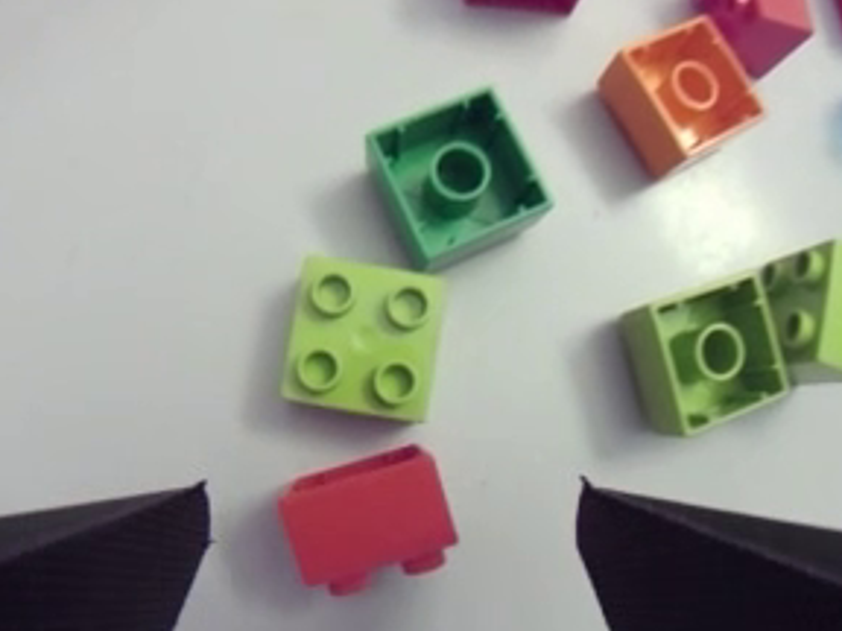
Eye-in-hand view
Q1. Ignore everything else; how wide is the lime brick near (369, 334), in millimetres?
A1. ~31mm

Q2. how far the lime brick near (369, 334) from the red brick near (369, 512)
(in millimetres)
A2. ~38mm

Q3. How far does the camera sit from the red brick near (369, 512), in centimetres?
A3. ~12.4cm

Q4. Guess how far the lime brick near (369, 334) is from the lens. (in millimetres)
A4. ~140mm

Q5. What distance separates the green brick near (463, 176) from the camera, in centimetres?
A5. ~15.2cm

